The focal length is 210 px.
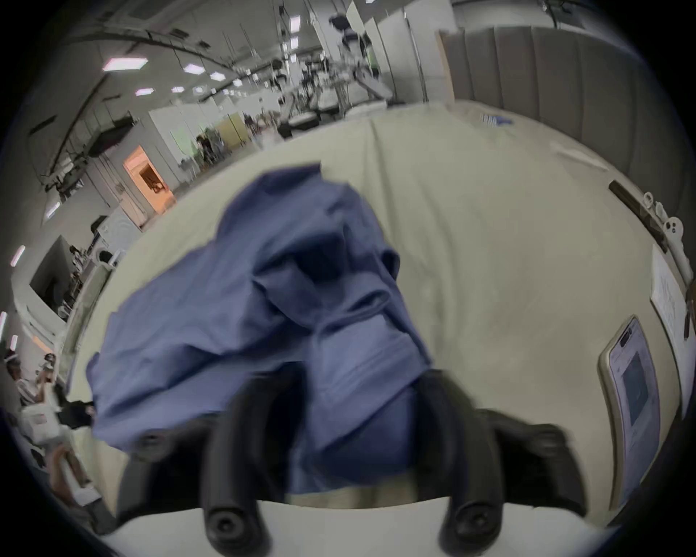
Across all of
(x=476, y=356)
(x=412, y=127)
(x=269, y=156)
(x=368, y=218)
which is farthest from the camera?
(x=269, y=156)

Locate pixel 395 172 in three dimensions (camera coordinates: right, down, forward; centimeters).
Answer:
(6.2, -13.9, 24.2)

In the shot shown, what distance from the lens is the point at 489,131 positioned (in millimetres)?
292

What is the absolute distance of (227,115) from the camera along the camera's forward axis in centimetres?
466.5

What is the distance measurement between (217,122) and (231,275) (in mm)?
8141

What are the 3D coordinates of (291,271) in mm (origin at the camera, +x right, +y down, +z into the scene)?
(-33, -5, 117)

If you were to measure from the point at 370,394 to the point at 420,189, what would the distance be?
0.208m

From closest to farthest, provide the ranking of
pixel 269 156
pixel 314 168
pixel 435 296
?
pixel 435 296 → pixel 314 168 → pixel 269 156

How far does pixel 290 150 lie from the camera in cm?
50.8

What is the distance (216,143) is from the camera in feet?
15.838

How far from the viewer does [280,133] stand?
9.315ft

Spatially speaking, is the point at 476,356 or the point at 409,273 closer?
the point at 476,356

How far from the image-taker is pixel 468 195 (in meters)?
0.179

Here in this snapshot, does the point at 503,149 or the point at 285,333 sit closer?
the point at 285,333

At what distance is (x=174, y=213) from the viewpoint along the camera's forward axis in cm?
59.6

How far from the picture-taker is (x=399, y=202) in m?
0.197

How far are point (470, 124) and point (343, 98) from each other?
4.156 m

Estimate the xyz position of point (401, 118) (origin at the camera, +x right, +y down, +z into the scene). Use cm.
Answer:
(15.5, -46.1, 46.5)

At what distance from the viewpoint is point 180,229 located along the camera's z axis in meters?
0.390

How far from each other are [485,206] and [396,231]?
3.79 inches

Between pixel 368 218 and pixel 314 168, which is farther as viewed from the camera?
pixel 314 168

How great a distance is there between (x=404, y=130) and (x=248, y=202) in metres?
0.367
